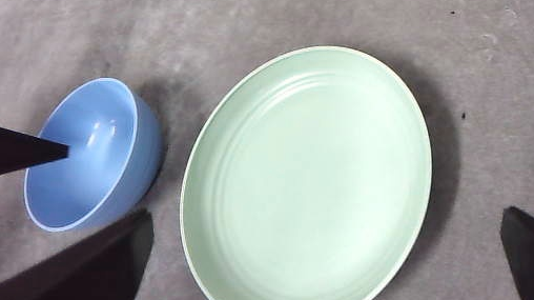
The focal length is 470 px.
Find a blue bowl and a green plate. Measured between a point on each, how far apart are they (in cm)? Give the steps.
Blue bowl: at (109, 128), depth ≈ 46.0 cm
Green plate: at (308, 178), depth ≈ 35.0 cm
Gap in the image plane ≈ 19.9 cm
Depth gap = 46.0 - 35.0 = 11.0 cm
Straight-line distance = √(gap in the image plane² + depth gap²) = √(19.9² + 11.0²) = 22.7 cm
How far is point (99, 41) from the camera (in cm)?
55.7
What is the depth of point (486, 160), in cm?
29.7
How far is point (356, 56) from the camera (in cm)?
33.8
